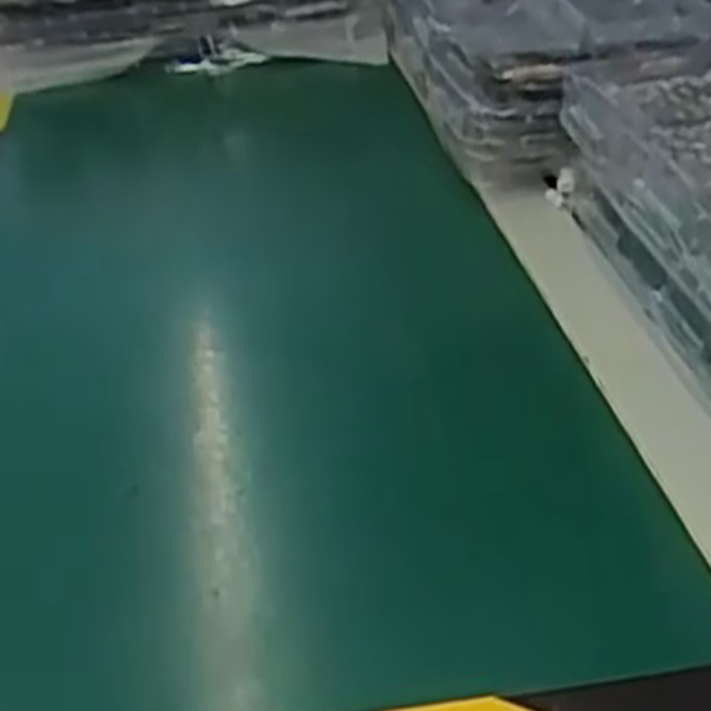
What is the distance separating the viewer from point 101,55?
0.822 meters

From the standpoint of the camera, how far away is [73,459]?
1215 mm

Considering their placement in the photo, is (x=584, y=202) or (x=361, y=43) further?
(x=361, y=43)

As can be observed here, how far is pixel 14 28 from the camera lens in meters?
0.805

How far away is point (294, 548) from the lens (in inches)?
44.97

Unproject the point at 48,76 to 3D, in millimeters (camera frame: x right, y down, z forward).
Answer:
(-221, -200, 819)

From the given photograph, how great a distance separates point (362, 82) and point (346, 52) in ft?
0.154

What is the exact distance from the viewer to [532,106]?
1.982 feet

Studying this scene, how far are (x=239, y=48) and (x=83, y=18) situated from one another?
115mm

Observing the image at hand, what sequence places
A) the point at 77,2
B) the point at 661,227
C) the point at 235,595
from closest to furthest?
the point at 661,227 → the point at 77,2 → the point at 235,595

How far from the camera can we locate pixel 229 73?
2.795ft

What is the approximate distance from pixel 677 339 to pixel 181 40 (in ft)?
1.636

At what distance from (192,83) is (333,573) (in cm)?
50.6

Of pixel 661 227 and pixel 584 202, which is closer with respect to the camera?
pixel 661 227

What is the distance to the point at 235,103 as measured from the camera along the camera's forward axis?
876mm

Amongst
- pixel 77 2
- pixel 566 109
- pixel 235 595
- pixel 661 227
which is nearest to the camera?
pixel 661 227

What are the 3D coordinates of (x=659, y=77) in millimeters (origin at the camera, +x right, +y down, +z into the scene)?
(155, -142, 595)

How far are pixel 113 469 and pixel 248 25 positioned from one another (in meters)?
0.491

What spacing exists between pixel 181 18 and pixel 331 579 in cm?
56.0

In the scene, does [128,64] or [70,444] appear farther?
[70,444]

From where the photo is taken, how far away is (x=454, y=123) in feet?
2.057

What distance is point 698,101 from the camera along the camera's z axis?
55.2 centimetres

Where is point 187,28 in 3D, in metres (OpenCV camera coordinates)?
(-0.123, -0.240, 0.840)
